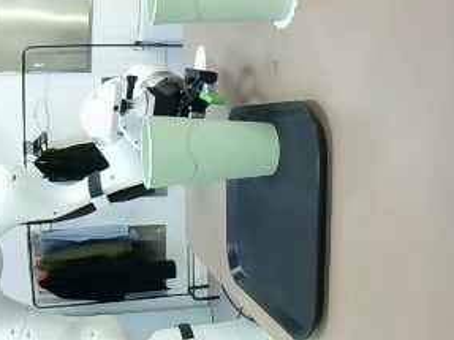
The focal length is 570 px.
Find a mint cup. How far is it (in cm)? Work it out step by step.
Location: (185, 151)
Edges: (143, 152), (279, 152)
Size in pixels = 279 - 143 = 136 px
Physical size: about 16.3 cm
Depth = focal length * physical size / size in pixels = 570 * 16.3 / 136 = 68.3 cm
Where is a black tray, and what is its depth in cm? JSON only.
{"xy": [277, 214], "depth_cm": 70.1}
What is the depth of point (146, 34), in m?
4.256
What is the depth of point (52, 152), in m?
4.020
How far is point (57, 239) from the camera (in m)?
4.328
